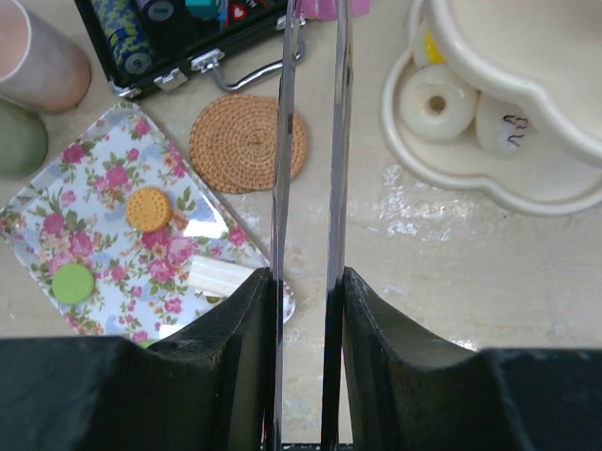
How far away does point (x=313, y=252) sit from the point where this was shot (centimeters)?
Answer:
39.7 centimetres
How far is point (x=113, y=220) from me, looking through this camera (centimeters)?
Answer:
41.6 centimetres
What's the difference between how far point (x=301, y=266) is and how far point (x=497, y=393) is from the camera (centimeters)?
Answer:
36.7 centimetres
